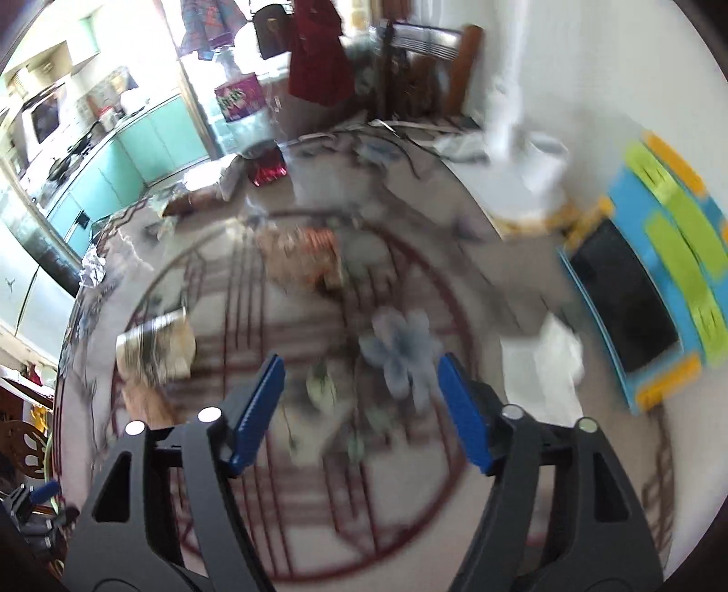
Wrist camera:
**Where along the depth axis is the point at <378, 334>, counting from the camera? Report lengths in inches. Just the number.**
9.8

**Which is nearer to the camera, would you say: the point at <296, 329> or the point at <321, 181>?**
point at <296, 329>

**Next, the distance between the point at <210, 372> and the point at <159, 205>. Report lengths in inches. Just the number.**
16.2

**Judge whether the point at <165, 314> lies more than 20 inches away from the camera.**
No

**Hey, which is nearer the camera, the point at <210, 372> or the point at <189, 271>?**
point at <210, 372>

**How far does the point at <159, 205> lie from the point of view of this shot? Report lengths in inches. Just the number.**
17.4

